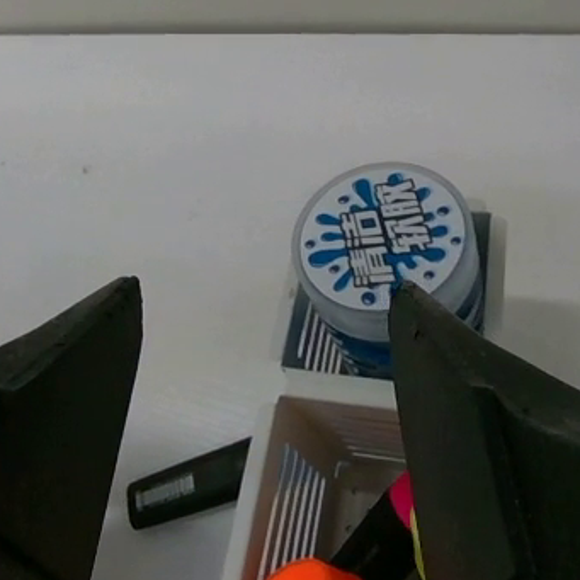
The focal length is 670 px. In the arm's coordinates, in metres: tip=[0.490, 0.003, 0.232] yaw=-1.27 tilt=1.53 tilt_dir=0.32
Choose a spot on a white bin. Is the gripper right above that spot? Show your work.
White bin: at (284, 487)
Spot straight below the gripper: (395, 517)
Offset right in the picture ~ -0.031 m
Offset up in the picture ~ -0.006 m (measured in the arm's xy plane; from this camera angle, the point appears above the landing spot)
Picture right, in the arm's axes = (cos(yaw), sin(yaw)) = (cos(-1.27), sin(-1.27)) = (0.296, -0.955)
Picture up, in the arm's axes = (-sin(yaw), cos(yaw)) = (0.955, 0.296)
Move = offset right * picture right + offset up * picture up = -0.031 * (0.296, -0.955) + (-0.006) * (0.955, 0.296) = (-0.015, 0.028) m
Target = tip + move = (0.490, 0.003) + (-0.015, 0.028) = (0.475, 0.031) m
Distance to move = sqrt((-0.015)**2 + 0.028**2) = 0.032 m
Lined up (within 0.02 m)? 0.032 >= 0.02, so no
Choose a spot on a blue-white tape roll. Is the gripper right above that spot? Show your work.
Blue-white tape roll: at (390, 250)
Spot straight below the gripper: (395, 517)
Offset right in the picture ~ 0.023 m
Offset up in the picture ~ 0.053 m
Picture right, in the arm's axes = (cos(yaw), sin(yaw)) = (cos(-1.27), sin(-1.27)) = (0.296, -0.955)
Picture up, in the arm's axes = (-sin(yaw), cos(yaw)) = (0.955, 0.296)
Move = offset right * picture right + offset up * picture up = 0.023 * (0.296, -0.955) + 0.053 * (0.955, 0.296) = (0.057, -0.006) m
Target = tip + move = (0.490, 0.003) + (0.057, -0.006) = (0.547, -0.003) m
Distance to move = sqrt(0.057**2 + (-0.006)**2) = 0.057 m
Lined up (within 0.02 m)? 0.057 >= 0.02, so no
